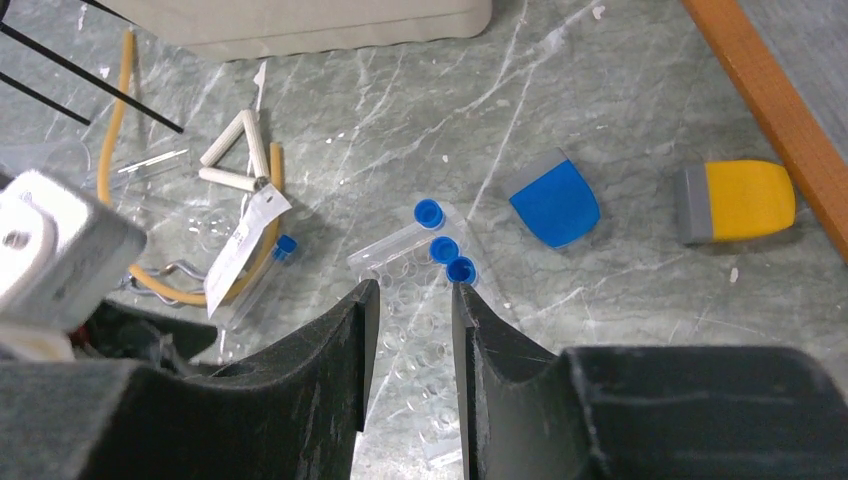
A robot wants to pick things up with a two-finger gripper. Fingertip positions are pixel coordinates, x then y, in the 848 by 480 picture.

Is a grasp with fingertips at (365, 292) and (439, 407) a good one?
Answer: No

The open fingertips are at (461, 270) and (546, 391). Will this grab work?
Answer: No

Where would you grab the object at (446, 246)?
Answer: [[444, 289], [487, 239]]

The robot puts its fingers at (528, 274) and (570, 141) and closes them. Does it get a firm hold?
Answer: No

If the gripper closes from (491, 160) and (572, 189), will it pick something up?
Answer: No

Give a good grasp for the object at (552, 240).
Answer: [[492, 171], [613, 246]]

